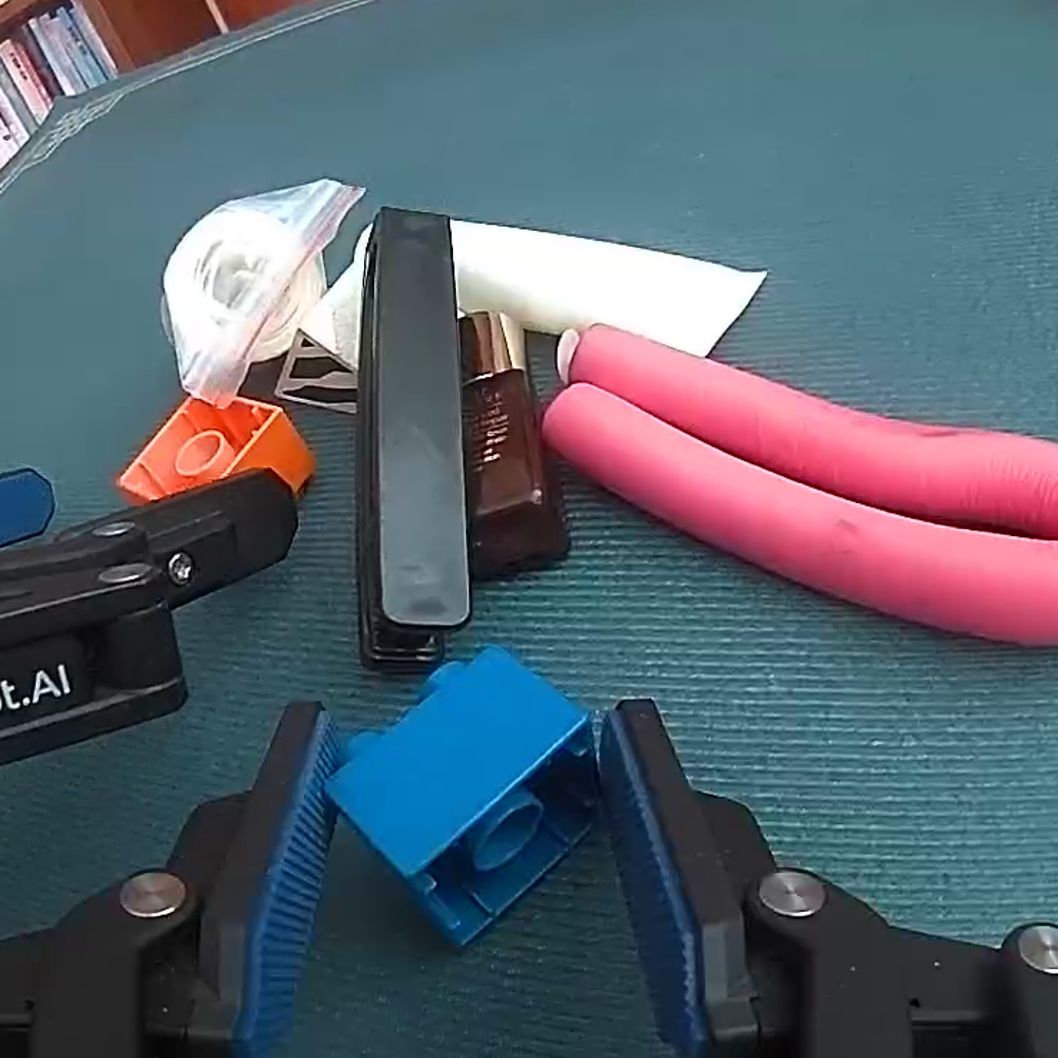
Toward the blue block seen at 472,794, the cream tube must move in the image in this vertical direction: down.
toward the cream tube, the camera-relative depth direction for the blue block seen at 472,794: farther
